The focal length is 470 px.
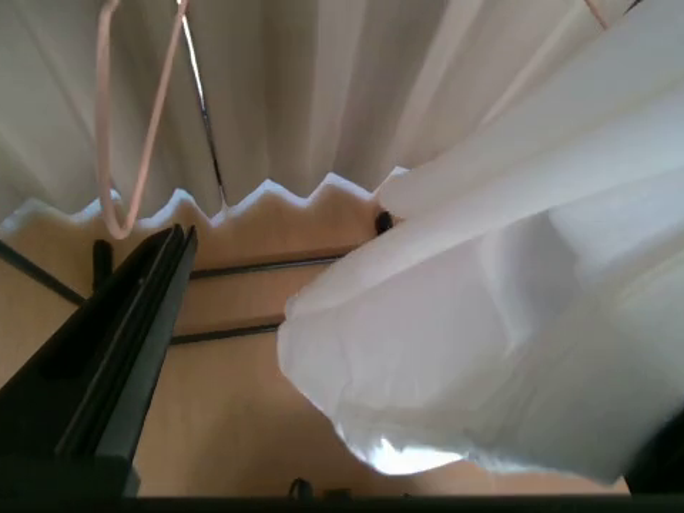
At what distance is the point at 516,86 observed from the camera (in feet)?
3.408

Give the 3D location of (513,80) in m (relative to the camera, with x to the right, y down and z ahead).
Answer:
(0.370, -0.381, 1.018)

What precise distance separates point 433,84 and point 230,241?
0.669 metres

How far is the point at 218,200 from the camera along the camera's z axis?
1219 mm

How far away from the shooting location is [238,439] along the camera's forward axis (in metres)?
1.118

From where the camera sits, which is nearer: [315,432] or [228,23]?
[228,23]

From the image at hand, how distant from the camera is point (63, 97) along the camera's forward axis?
0.851 meters

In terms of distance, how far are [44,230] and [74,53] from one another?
67.6cm

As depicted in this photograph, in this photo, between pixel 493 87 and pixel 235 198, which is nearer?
pixel 493 87

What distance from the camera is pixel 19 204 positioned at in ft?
3.902

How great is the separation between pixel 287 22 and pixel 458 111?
0.523 meters

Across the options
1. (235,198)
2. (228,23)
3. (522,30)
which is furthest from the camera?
(235,198)

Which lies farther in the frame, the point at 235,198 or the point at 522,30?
the point at 235,198

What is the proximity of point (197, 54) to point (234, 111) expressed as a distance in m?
0.206

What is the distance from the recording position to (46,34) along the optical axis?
68.7 centimetres

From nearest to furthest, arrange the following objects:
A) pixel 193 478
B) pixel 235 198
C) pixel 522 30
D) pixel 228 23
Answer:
pixel 228 23, pixel 522 30, pixel 193 478, pixel 235 198

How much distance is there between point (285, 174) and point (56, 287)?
0.620 m

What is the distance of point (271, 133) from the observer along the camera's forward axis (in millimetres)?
1109

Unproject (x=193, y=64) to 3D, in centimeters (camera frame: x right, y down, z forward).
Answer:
(-24.6, -31.6, 76.1)

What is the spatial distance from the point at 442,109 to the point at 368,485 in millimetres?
930

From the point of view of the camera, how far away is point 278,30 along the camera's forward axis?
811mm

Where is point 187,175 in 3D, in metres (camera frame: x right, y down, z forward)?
(-0.378, -0.197, 1.129)

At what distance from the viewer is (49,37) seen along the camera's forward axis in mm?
690
